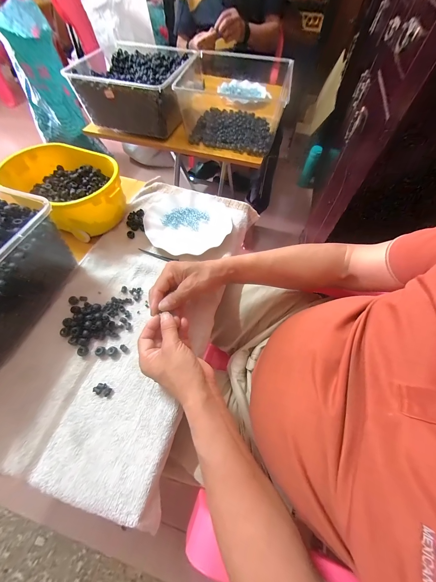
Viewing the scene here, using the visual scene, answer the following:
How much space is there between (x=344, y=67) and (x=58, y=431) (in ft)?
6.068

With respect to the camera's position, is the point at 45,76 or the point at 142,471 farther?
the point at 45,76

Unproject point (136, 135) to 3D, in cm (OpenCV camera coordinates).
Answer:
(-26.0, -49.4, 69.4)

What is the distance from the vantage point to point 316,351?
0.269 meters

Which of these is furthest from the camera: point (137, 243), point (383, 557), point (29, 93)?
point (29, 93)

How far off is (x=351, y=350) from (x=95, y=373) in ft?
1.185

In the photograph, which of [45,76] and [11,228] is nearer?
[11,228]

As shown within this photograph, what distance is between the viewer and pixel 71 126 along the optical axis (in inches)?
47.33

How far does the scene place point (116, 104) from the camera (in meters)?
0.616

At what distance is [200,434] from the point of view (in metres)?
0.249

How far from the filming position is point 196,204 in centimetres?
51.9

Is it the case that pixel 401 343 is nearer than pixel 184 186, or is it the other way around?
pixel 401 343

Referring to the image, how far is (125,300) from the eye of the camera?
0.399m

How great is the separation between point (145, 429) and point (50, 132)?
5.601 ft

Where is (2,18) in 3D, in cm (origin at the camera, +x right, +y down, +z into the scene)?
(-100.0, -126.3, 101.5)

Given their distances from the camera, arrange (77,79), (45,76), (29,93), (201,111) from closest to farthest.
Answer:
(77,79), (201,111), (45,76), (29,93)

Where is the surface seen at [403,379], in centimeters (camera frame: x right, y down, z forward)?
(16.5, 7.9, 19.5)

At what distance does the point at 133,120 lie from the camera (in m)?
0.655

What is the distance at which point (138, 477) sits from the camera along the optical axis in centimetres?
28.1

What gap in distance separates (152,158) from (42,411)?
1.503 metres

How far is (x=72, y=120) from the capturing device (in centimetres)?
117.6

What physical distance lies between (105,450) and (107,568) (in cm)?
61.4

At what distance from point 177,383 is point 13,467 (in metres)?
0.246
